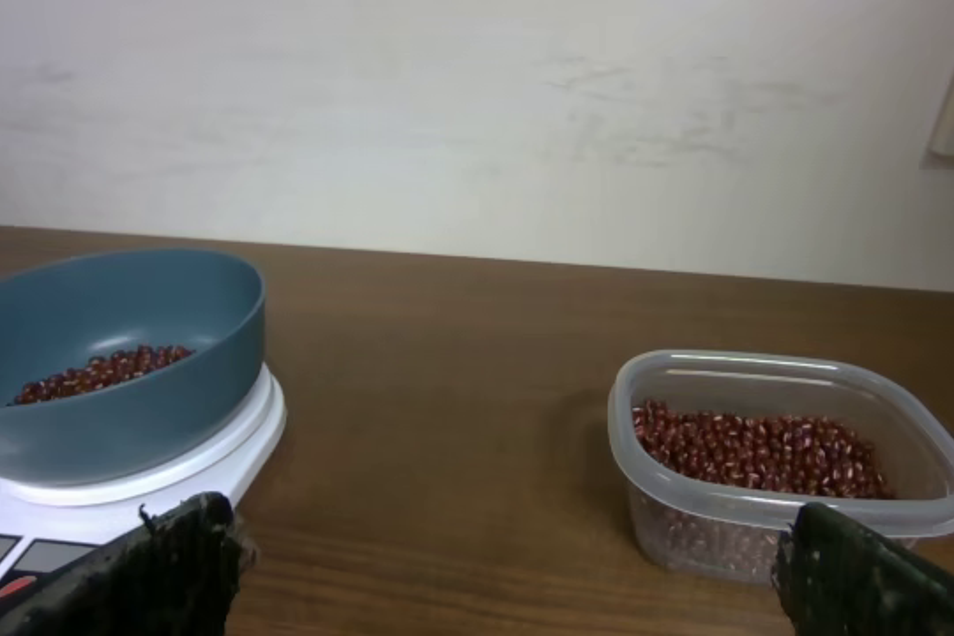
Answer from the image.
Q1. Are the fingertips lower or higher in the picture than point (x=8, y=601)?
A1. higher

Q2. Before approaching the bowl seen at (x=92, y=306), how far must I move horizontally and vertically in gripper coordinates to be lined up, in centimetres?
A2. left: 27.3 cm; down: 7.3 cm

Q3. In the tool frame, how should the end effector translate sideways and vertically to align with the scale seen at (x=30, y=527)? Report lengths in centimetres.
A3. left: 23.6 cm; down: 13.6 cm

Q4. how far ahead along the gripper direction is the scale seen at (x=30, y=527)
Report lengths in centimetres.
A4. 13.4 cm

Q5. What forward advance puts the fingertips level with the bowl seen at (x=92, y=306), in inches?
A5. 10.2 in

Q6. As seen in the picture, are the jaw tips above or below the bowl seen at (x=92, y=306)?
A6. below

